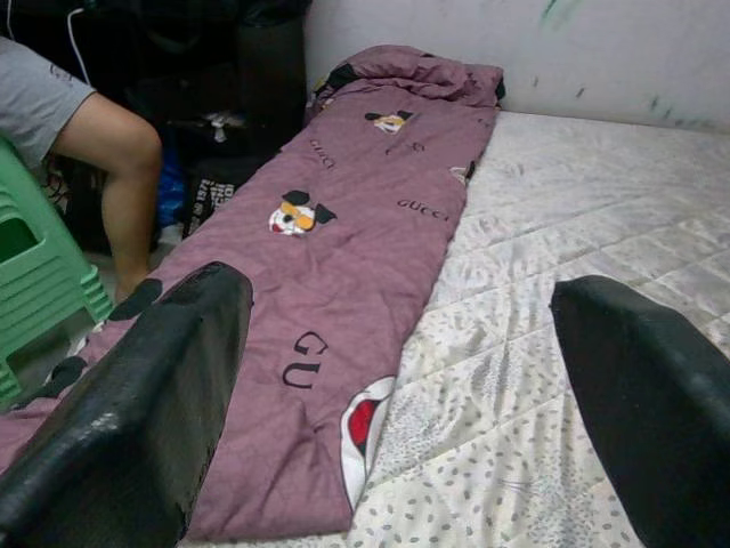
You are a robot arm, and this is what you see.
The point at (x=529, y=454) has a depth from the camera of 463 millimeters.
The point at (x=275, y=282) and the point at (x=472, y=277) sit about 289 millimeters from each other.
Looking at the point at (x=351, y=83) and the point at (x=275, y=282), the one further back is the point at (x=351, y=83).
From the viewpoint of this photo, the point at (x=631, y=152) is 1060 millimeters away.
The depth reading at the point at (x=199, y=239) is 742 millimeters.
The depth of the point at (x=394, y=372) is 525 millimeters.
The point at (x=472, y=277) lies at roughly 690 millimeters from the camera.
